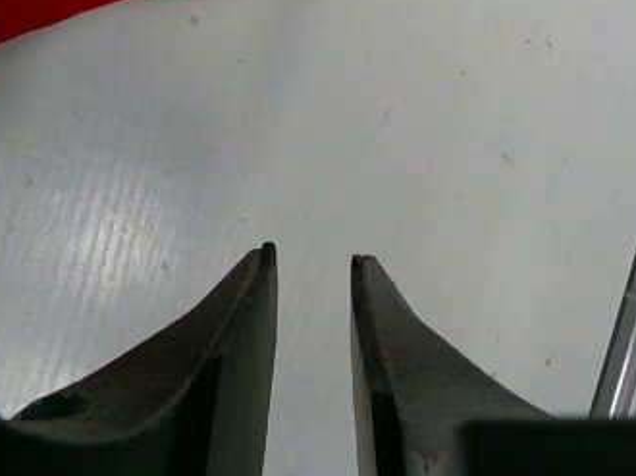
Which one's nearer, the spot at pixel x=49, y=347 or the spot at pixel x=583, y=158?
the spot at pixel x=49, y=347
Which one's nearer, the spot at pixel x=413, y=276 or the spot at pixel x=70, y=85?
the spot at pixel x=70, y=85
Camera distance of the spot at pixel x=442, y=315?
about 34.9 cm
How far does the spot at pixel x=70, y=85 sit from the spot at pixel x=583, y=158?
about 25.4 cm
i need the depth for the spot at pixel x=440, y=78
about 32.2 cm
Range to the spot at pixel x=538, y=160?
about 36.2 cm
